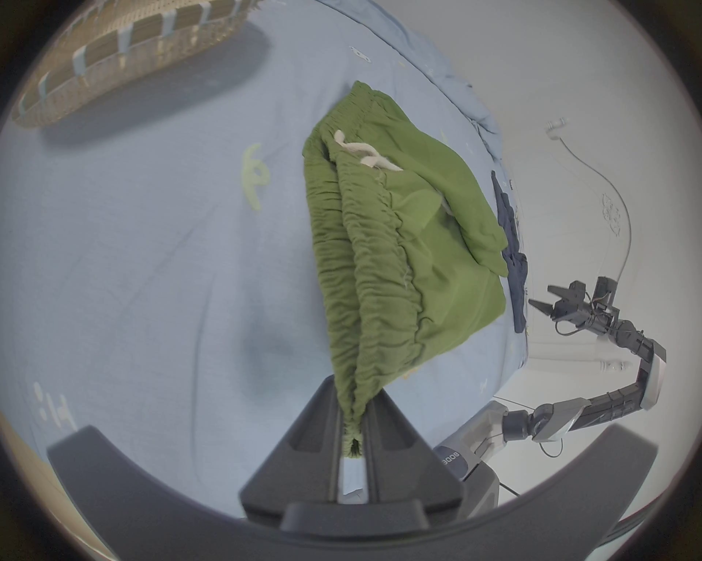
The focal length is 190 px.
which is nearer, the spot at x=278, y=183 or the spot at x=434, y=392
the spot at x=278, y=183
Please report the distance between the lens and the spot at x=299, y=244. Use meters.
0.131 meters
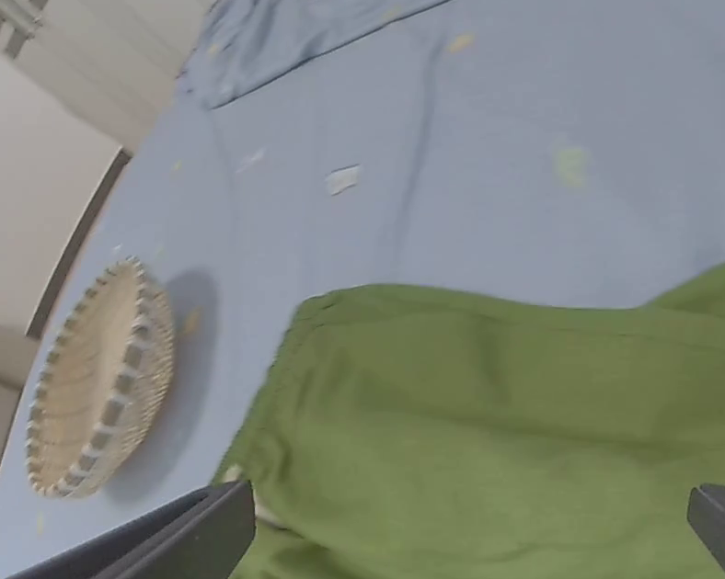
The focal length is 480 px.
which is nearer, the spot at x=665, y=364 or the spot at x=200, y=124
the spot at x=665, y=364
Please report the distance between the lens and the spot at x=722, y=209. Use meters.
0.212 meters
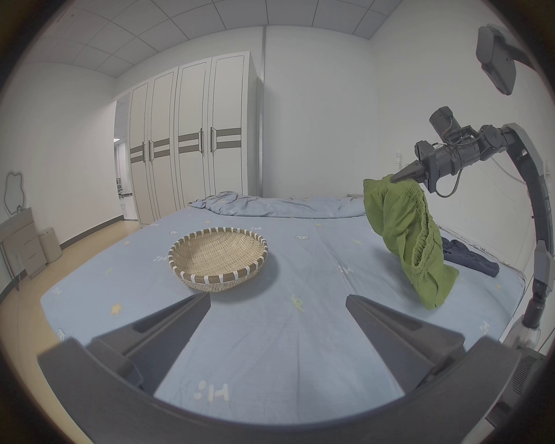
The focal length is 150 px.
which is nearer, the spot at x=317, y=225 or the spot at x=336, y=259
the spot at x=336, y=259
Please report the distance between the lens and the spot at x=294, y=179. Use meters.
1.857 meters
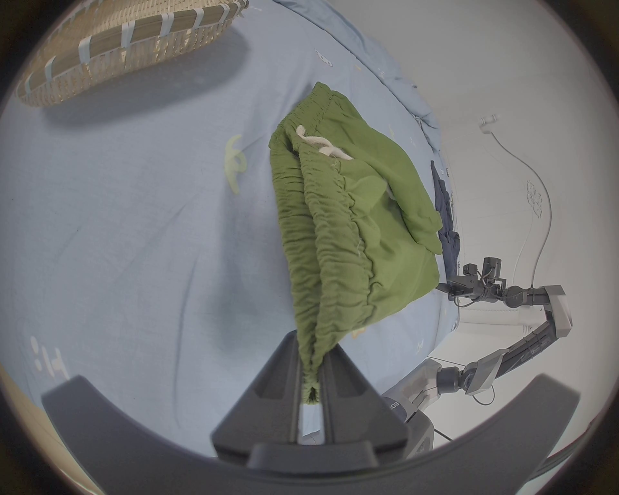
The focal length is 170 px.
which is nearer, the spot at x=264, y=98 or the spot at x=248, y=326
the spot at x=248, y=326
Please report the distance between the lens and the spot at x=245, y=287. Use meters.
0.122 meters
